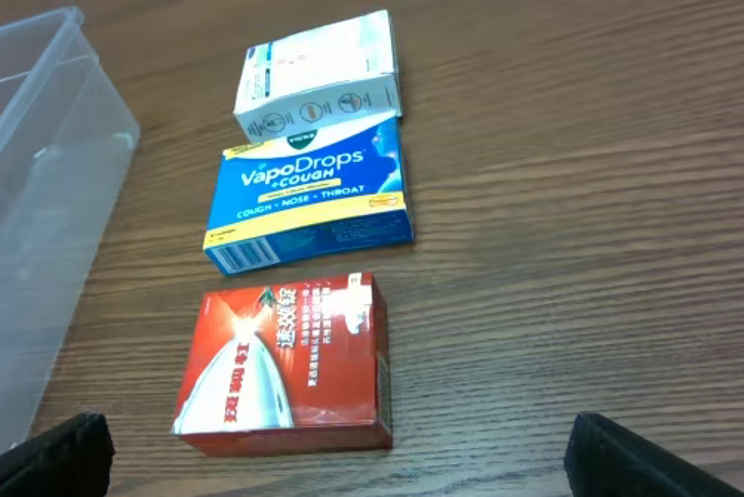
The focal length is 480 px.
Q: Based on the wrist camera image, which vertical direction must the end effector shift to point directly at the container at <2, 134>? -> Up
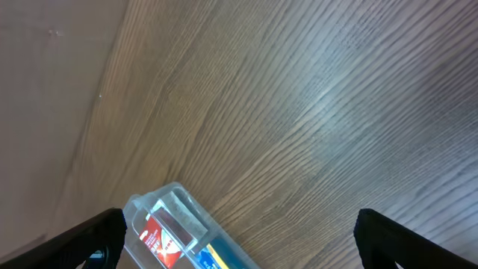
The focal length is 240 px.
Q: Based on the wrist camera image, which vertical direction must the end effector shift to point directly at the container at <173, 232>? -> Down
